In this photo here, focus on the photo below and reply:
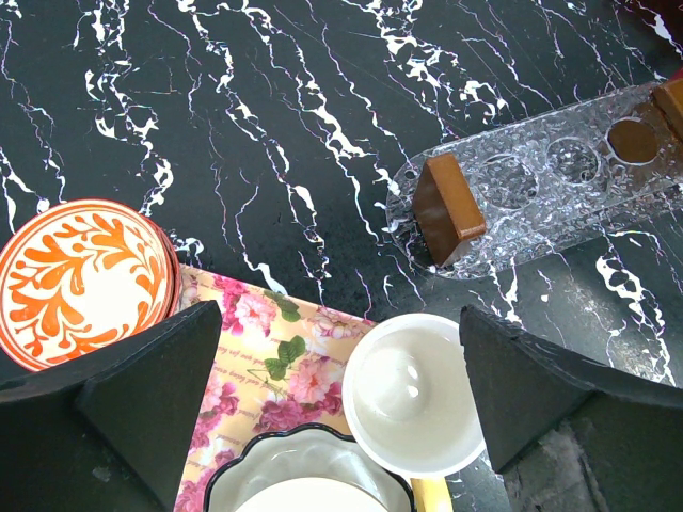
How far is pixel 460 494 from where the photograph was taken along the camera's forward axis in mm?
294

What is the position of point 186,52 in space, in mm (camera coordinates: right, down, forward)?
(-149, -197, 392)

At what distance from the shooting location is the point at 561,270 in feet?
1.091

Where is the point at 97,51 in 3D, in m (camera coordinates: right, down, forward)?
(-0.235, -0.200, 0.394)

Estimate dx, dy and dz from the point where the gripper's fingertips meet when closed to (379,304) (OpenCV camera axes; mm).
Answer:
(31, 16, 180)

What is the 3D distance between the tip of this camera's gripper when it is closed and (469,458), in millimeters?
114

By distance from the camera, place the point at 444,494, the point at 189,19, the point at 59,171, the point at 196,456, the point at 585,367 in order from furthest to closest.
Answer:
the point at 189,19
the point at 59,171
the point at 196,456
the point at 444,494
the point at 585,367

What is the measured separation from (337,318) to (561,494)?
0.242 metres

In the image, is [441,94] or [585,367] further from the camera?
[441,94]

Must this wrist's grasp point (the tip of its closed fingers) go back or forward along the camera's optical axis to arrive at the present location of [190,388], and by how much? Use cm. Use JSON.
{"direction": "back", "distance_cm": 2.8}

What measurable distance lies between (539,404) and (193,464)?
28.1cm

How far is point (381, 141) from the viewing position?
1.194 ft

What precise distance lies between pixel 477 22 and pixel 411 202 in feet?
0.659

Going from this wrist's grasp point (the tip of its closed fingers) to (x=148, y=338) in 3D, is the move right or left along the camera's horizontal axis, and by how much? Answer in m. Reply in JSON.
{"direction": "left", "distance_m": 0.046}

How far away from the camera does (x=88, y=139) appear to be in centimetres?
37.1

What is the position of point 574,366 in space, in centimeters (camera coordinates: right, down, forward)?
(5.0, 2.3, 8.9)

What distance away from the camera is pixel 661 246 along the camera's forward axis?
33.5 cm

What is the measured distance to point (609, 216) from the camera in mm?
319

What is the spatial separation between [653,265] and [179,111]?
42.5cm

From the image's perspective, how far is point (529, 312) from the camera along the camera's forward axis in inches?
12.79

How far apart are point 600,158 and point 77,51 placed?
464 mm

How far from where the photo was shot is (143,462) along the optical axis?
0.306ft

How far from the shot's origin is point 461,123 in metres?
0.367

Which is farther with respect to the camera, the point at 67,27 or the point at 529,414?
the point at 67,27

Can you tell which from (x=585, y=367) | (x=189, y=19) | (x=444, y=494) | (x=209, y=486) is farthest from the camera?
(x=189, y=19)

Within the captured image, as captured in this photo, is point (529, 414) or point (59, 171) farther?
point (59, 171)

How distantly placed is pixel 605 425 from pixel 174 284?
0.253 metres
